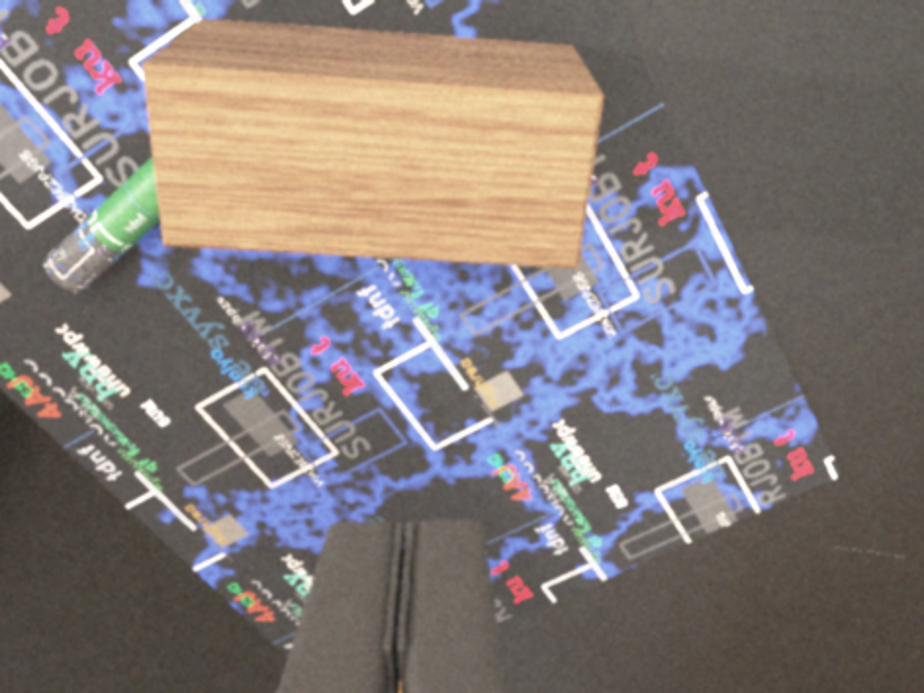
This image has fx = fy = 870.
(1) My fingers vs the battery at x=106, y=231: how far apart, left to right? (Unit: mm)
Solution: 126 mm left, approximately.
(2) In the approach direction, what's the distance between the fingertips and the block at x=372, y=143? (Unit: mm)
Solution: 157 mm or so.
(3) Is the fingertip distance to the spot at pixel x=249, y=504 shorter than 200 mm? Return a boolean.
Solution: false
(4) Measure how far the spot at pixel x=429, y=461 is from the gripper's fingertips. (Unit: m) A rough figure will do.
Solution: It measures 0.28 m.
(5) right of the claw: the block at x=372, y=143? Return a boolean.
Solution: false
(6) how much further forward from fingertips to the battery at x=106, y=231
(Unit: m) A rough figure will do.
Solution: 0.21 m along the approach axis.
